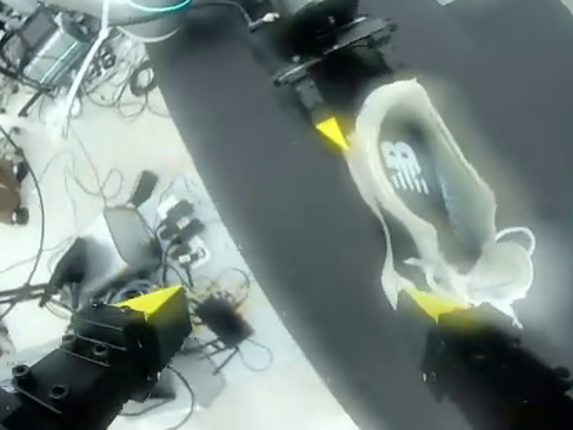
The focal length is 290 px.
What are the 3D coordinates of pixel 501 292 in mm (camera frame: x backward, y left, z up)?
(-186, -175, -69)

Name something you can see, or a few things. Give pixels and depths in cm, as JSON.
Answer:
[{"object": "dark insole", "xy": [416, 176], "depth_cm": 25.1}]

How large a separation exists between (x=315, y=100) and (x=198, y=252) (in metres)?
0.825

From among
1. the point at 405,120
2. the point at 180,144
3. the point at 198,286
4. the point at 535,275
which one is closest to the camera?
the point at 405,120

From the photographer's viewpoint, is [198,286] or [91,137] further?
[91,137]

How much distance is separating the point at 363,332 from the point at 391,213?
0.487 feet

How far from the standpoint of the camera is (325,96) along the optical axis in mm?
303

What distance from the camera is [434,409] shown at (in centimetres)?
27.6

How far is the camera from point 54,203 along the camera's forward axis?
4.225 ft

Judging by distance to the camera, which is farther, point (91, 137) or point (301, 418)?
point (91, 137)

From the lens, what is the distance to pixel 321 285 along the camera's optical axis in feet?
0.988

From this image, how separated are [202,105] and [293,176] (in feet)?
0.474

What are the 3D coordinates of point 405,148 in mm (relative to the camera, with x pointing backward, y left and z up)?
(-251, -111, 60)

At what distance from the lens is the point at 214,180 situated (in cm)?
32.3

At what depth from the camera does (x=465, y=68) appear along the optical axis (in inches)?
10.80

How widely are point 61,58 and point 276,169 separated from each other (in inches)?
68.65

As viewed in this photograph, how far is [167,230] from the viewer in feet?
3.234

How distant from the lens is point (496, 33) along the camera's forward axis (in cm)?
26.4
